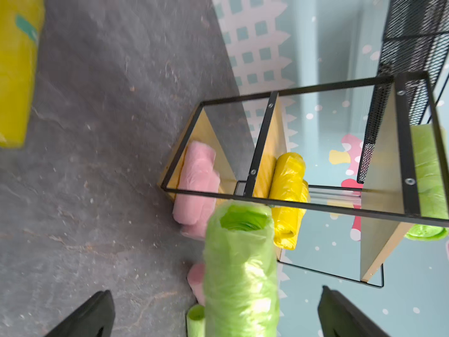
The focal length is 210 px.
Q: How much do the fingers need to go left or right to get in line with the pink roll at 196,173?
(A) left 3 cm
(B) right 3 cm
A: (A) left 3 cm
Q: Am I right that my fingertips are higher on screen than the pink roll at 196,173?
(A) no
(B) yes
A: (A) no
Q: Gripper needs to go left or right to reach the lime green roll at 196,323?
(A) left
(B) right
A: (A) left
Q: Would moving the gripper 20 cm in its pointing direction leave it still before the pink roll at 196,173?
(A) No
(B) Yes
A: (B) Yes
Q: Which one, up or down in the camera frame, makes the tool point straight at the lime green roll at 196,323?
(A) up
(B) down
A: (B) down
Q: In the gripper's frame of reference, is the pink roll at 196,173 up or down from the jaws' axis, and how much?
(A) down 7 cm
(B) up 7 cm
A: (A) down 7 cm
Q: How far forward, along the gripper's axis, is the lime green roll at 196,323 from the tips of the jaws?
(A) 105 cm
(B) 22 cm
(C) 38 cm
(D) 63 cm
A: (B) 22 cm
